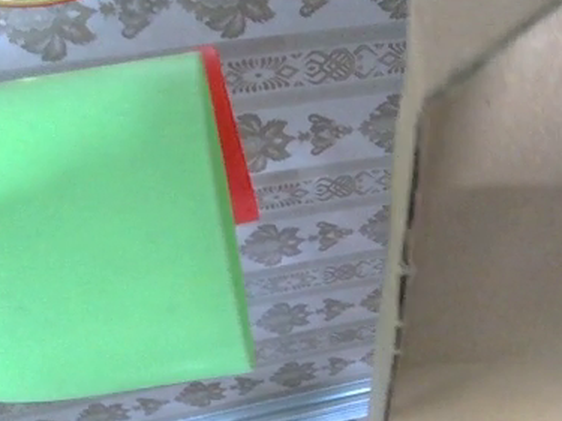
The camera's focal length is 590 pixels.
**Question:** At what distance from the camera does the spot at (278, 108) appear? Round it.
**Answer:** 53 centimeters, roughly.

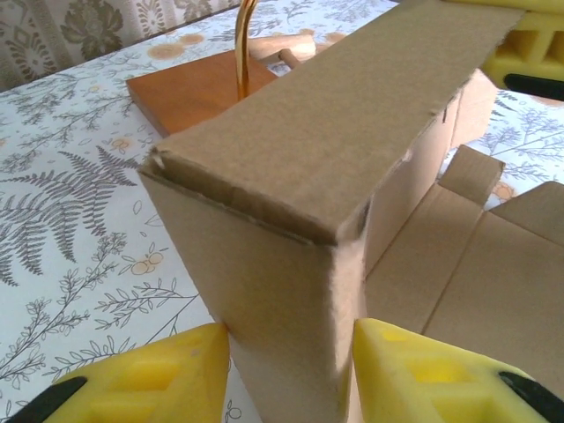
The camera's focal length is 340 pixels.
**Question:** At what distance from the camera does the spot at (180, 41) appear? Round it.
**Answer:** 40 centimeters, roughly.

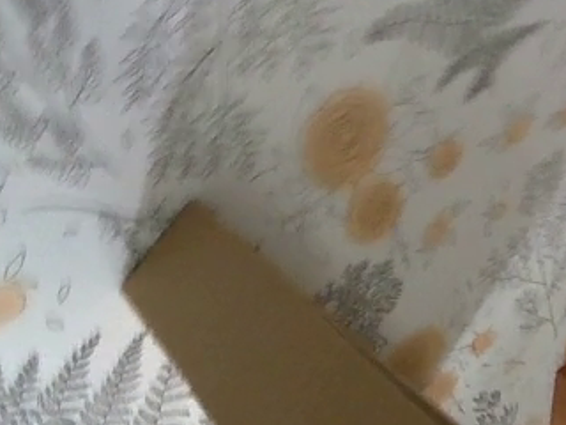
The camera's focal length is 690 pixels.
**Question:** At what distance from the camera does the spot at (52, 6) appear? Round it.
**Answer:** 19 centimeters, roughly.

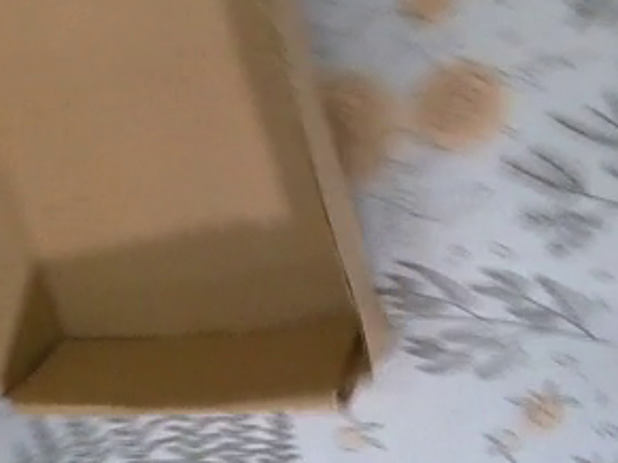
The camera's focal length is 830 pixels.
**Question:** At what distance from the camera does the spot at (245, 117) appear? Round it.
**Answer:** 27 centimeters, roughly.

